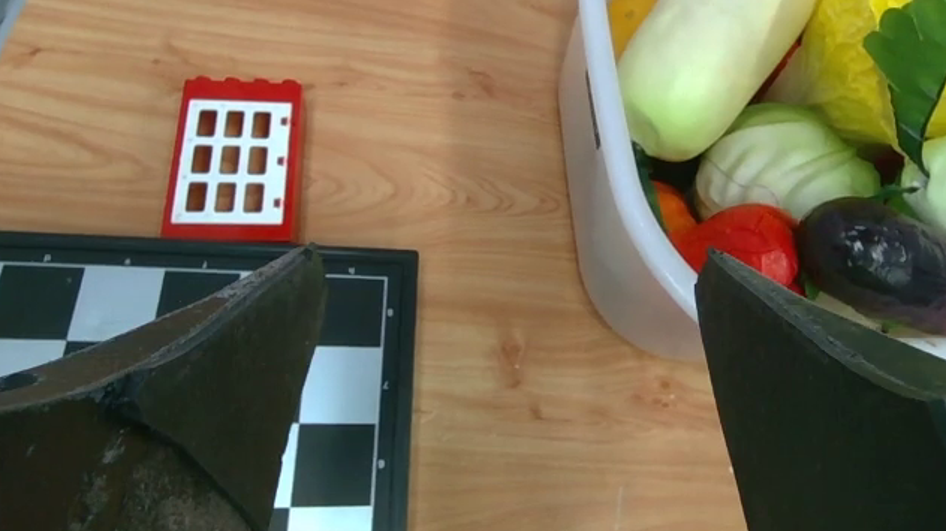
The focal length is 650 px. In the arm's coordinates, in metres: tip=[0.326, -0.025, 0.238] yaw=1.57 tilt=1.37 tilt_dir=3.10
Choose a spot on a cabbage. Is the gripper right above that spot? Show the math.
Cabbage: pixel (780, 160)
Spot straight below the gripper: (440, 408)
Error right in the picture: about 0.144 m
Error up in the picture: about 0.097 m
Picture right, in the arm's axes = (cos(yaw), sin(yaw)) = (cos(1.57), sin(1.57)) = (0.001, 1.000)
Picture up, in the arm's axes = (-sin(yaw), cos(yaw)) = (-1.000, 0.001)
Move = error right * picture right + error up * picture up = 0.144 * (0.001, 1.000) + 0.097 * (-1.000, 0.001) = (-0.097, 0.144) m
Goal = tip + move = (0.326, -0.025) + (-0.097, 0.144) = (0.229, 0.119) m
Distance to move = sqrt((-0.097)^2 + 0.144^2) = 0.174 m
Lined up (within 0.02 m)? 0.174 >= 0.02, so no
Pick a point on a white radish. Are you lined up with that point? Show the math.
White radish: pixel (722, 26)
Spot straight below the gripper: (440, 408)
Error right in the picture: about 0.112 m
Error up in the picture: about 0.152 m
Picture right, in the arm's axes = (cos(yaw), sin(yaw)) = (cos(1.57), sin(1.57)) = (0.001, 1.000)
Picture up, in the arm's axes = (-sin(yaw), cos(yaw)) = (-1.000, 0.001)
Move = error right * picture right + error up * picture up = 0.112 * (0.001, 1.000) + 0.152 * (-1.000, 0.001) = (-0.152, 0.112) m
Goal = tip + move = (0.326, -0.025) + (-0.152, 0.112) = (0.174, 0.087) m
Distance to move = sqrt((-0.152)^2 + 0.112^2) = 0.189 m
Lined up (within 0.02 m)? 0.189 >= 0.02, so no
